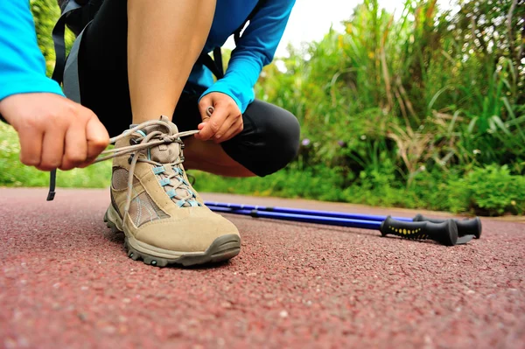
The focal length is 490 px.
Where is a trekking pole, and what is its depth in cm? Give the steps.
Location: (462, 225)
Edges: (205, 204), (480, 227)
Span in pixels = sqrt((480 - 205)^2 + (227 - 204)^2) = 276 px
Actual span: about 54.4 cm
Distance from the camera = focal length * actual span / span in pixels = 490 * 54.4 / 276 = 96.6 cm
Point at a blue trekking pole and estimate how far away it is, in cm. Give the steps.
Location: (365, 222)
Edges: (207, 204), (480, 233)
Span in pixels = sqrt((480 - 207)^2 + (233 - 204)^2) = 275 px
Actual span: about 54.0 cm
Distance from the camera = focal length * actual span / span in pixels = 490 * 54.0 / 275 = 96.2 cm
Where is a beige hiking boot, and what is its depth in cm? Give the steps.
Location: (163, 202)
Edges: (124, 132), (199, 263)
Span in pixels = sqrt((199 - 124)^2 + (263 - 132)^2) = 151 px
Actual span: about 22.0 cm
Distance from the camera = focal length * actual span / span in pixels = 490 * 22.0 / 151 = 71.4 cm
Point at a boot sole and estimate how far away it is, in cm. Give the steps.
Location: (174, 257)
Edges: (106, 224), (237, 254)
Span in pixels = sqrt((237 - 106)^2 + (254 - 224)^2) = 134 px
Actual span: about 18.1 cm
Distance from the camera = focal length * actual span / span in pixels = 490 * 18.1 / 134 = 66.2 cm
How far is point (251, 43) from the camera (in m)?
1.073
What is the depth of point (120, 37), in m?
0.873
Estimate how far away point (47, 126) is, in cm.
57.1
